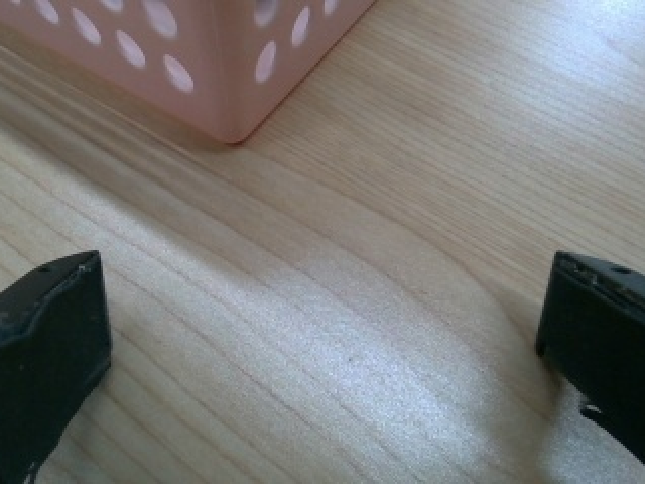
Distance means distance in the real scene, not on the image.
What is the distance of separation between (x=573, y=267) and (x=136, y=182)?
0.327 feet

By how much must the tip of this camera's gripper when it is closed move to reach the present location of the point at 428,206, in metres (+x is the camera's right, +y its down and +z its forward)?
(0.028, -0.015, 0.002)

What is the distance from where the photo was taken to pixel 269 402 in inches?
3.56

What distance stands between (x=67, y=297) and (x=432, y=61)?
122mm

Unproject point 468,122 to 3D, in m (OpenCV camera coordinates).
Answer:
(0.041, -0.034, 0.128)

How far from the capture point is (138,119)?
0.396 feet

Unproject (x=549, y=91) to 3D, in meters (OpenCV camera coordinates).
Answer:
(0.067, -0.045, 0.136)

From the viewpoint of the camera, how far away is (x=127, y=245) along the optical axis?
0.340 feet

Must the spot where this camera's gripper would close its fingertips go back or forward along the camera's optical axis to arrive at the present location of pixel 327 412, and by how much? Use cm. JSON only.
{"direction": "back", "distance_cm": 2.2}

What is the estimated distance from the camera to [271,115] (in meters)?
0.12

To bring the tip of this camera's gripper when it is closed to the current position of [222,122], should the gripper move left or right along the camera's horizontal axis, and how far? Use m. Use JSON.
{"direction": "left", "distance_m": 0.023}

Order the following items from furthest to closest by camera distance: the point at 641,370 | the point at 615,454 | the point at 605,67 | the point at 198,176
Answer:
the point at 605,67
the point at 198,176
the point at 615,454
the point at 641,370

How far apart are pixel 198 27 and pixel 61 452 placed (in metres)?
0.09

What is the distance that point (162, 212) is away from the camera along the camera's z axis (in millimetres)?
108

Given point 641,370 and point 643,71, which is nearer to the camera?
point 641,370

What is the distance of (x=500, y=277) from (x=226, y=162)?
0.244 ft

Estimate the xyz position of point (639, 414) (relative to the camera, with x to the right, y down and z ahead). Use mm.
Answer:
(47, 26, 70)

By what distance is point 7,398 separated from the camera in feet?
0.18

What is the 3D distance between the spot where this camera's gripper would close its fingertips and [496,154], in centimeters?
5.8

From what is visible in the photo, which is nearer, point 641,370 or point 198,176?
point 641,370

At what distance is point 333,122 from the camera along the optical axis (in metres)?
0.12

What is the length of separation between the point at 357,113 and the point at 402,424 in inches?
3.25

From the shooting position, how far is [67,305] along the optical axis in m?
0.07

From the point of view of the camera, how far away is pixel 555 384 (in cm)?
9.7

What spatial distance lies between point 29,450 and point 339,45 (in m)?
0.13

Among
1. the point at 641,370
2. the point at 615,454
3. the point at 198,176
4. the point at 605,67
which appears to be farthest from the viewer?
the point at 605,67

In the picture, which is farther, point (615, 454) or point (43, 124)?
point (43, 124)
